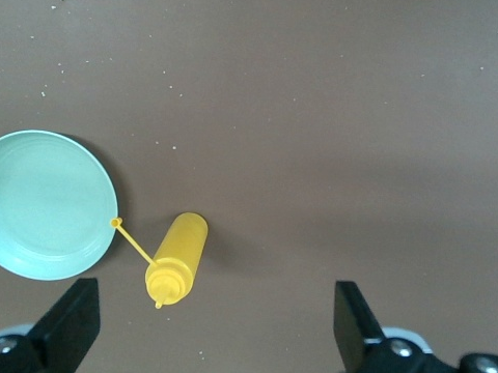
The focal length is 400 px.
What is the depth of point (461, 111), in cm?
49.6
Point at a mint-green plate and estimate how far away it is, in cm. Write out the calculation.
Position in the image: (40, 204)
Endpoints: (39, 131), (39, 279)
Size in the image = 279 - 131 = 148 px
Actual size ≈ 19.6 cm
Depth = focal length · actual size / size in the image = 400 · 19.6 / 148 = 53.0 cm
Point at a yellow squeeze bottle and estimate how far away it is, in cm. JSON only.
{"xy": [172, 270], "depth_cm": 39.2}
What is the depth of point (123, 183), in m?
0.523
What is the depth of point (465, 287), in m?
0.534
